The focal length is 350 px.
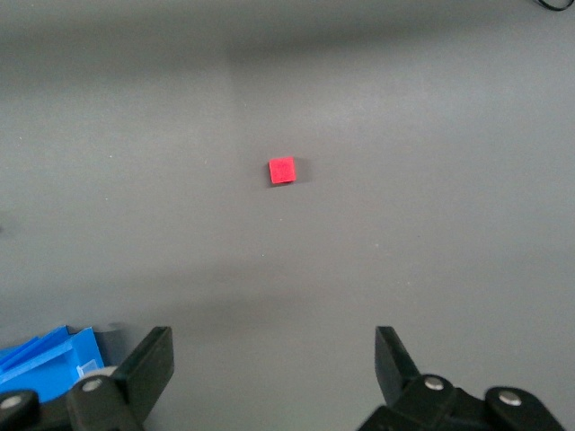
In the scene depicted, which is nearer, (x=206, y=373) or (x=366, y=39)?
(x=366, y=39)

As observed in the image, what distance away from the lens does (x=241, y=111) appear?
54.2 cm

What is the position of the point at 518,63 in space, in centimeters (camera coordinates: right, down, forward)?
(34.9, -23.5, 52.5)

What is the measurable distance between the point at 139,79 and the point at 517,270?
0.69m

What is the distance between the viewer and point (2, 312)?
60.1 centimetres

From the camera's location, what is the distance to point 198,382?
24.34 inches

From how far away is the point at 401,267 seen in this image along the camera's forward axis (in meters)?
0.58

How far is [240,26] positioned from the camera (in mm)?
522

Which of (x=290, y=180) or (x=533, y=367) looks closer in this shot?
(x=290, y=180)

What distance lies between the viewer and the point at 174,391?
62.1 cm

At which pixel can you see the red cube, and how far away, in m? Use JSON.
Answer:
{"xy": [282, 170], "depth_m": 0.538}

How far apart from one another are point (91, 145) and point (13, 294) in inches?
11.77

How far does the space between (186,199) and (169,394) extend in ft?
1.17

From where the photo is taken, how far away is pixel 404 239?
1.874 ft

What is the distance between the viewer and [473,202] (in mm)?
560

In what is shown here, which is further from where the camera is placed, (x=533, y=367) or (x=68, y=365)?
(x=533, y=367)

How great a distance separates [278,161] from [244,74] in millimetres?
143

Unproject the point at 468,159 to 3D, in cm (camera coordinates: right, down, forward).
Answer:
(28.4, -9.1, 54.9)
